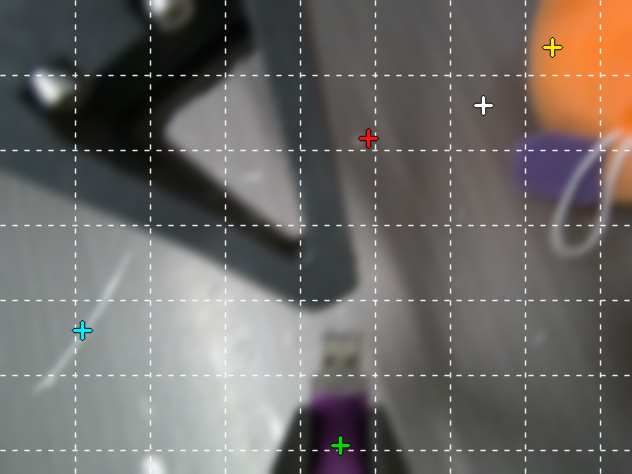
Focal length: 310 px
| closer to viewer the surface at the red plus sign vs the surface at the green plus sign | the surface at the green plus sign |
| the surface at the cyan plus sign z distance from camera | 17 cm |
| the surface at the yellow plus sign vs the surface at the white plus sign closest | the surface at the yellow plus sign |
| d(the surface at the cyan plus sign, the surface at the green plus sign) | 15 cm |
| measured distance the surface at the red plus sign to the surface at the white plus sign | 6 cm |
